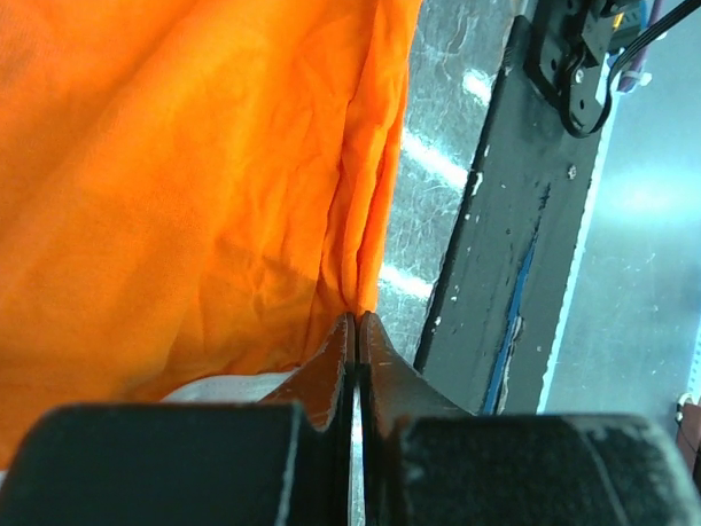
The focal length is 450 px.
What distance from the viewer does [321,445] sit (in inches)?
1.77

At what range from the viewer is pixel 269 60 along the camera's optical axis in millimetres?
135

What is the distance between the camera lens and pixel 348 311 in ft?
0.478

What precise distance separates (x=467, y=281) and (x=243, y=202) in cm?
13.0

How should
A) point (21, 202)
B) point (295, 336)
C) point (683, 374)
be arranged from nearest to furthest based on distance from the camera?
point (21, 202) → point (295, 336) → point (683, 374)

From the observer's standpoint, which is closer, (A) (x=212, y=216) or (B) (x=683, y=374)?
(A) (x=212, y=216)

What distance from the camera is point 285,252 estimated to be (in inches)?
5.62

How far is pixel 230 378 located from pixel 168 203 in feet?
0.187

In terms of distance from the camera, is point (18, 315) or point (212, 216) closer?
point (18, 315)

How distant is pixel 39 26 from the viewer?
4.14 inches

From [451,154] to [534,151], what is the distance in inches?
2.82

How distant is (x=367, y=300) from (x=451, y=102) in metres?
0.115

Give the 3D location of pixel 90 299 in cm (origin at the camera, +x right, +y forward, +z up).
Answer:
(-6.6, 11.5, -0.9)

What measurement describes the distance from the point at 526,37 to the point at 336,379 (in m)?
0.233

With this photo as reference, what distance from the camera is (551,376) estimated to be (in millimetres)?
285

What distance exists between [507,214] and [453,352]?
0.081 m

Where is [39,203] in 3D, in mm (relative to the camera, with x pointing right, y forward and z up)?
(-73, 107, 14)

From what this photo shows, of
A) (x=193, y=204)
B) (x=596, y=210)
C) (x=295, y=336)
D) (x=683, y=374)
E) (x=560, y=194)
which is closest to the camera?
(x=193, y=204)

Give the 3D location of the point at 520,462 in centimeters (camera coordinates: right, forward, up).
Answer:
(1.2, 3.1, -1.4)

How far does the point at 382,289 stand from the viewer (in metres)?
0.190

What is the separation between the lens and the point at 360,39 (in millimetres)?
143

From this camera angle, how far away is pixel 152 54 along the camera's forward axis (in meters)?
0.117
